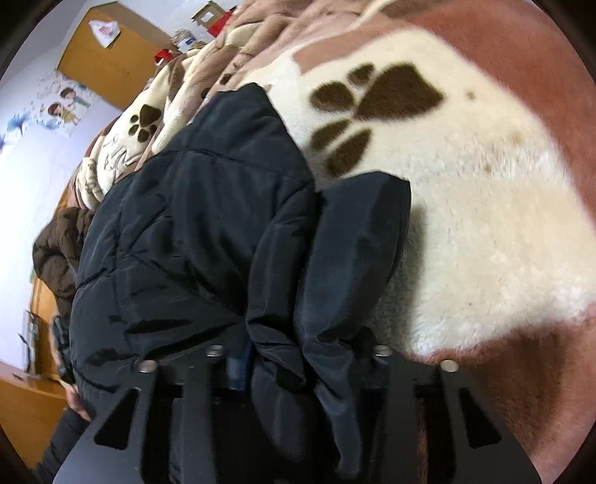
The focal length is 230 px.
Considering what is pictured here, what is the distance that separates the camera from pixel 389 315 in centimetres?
10.7

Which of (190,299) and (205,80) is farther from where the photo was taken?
(205,80)

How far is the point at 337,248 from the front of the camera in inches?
3.64

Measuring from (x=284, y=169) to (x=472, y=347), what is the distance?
0.425 ft

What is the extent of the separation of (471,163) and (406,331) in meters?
0.094

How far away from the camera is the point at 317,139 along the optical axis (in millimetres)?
172

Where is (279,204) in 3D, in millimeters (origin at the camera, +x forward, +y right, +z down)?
(108, -8, -22)

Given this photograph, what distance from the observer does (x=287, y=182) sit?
0.109 metres

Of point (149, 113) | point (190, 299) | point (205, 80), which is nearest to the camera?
point (190, 299)

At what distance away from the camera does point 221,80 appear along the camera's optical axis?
0.386 meters

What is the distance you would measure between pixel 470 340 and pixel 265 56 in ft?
1.631

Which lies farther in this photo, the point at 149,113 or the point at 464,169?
the point at 149,113

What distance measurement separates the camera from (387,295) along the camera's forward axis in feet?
0.359

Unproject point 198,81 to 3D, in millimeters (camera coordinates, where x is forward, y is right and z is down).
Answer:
(395, -233, -398)

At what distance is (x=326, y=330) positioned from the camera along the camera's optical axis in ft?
0.276

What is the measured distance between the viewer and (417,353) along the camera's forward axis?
9.5cm

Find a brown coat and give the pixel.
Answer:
(56, 246)

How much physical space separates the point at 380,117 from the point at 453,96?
5.7 centimetres
